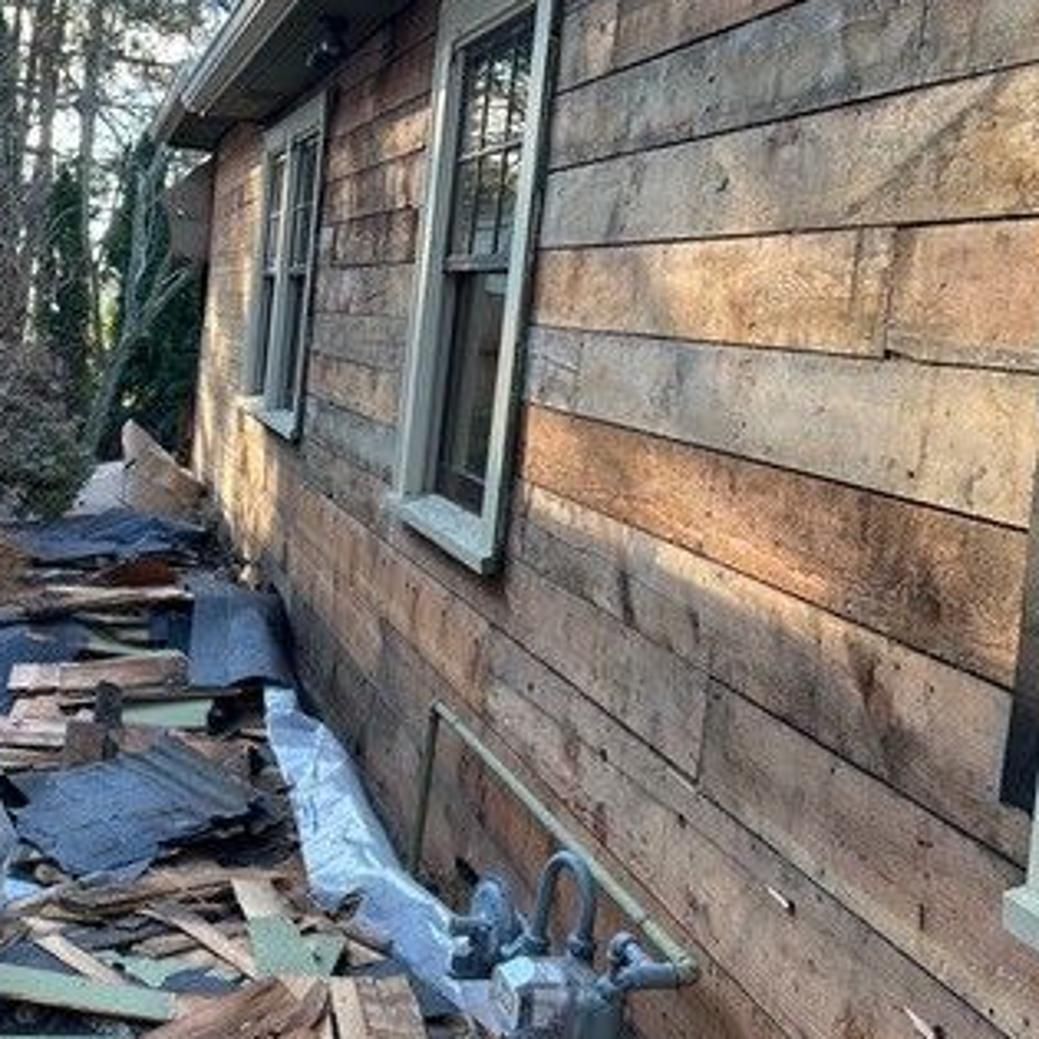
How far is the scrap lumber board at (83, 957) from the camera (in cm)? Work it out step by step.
Opposite edges: (30, 922), (116, 985)
Physical span ~ 25.5 cm
Span in pixels = sqrt((116 - 30)**2 + (985 - 922)**2) = 107 px
Focal length ~ 1520 px
Depth = focal length * physical span / span in pixels = 1520 * 25.5 / 107 = 362.2 cm
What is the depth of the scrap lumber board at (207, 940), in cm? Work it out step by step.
Opposite edges: (153, 906), (256, 973)
Physical span ~ 31.5 cm
Span in pixels = sqrt((256 - 153)**2 + (973 - 906)**2) = 123 px
Depth = focal length * physical span / span in pixels = 1520 * 31.5 / 123 = 389.3 cm
